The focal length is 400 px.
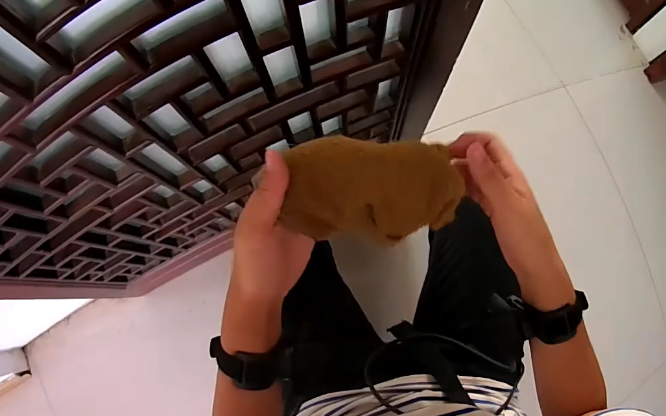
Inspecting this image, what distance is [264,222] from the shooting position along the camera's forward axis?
0.852ft

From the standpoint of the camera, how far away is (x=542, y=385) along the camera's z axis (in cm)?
33.1

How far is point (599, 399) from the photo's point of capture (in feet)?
0.977

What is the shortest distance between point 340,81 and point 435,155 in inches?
6.45

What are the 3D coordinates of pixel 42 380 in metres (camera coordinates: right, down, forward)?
(-0.813, 0.421, 0.806)

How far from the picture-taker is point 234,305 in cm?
29.4

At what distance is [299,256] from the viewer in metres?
0.317

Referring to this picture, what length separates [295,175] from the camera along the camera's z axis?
0.889 ft

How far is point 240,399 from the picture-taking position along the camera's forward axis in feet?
1.022

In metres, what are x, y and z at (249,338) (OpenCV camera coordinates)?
(-0.068, 0.102, 0.302)

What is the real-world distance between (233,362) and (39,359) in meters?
0.934

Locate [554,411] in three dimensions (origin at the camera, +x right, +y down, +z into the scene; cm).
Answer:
(22.5, 19.7, 31.8)

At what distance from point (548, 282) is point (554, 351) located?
8.4 centimetres

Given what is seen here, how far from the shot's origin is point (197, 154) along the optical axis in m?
0.407

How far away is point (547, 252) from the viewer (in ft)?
0.934
